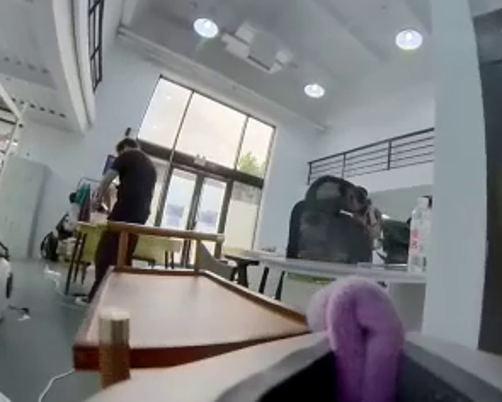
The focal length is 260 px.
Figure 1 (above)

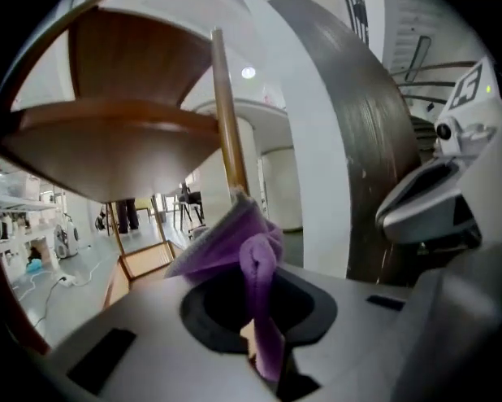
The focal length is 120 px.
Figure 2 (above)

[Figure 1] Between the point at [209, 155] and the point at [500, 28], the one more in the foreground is the point at [500, 28].
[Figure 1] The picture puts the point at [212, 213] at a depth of 6.3 metres.
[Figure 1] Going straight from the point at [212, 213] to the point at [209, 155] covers 1.4 metres.
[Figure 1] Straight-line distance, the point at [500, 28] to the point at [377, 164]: 5.2 metres.
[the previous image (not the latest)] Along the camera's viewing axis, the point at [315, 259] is 1.1 metres out.
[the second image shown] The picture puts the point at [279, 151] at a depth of 1.1 metres.
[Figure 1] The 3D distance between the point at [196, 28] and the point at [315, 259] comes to 5.3 metres.
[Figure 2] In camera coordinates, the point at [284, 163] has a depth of 1.0 metres.
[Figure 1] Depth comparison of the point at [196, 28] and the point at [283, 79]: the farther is the point at [283, 79].
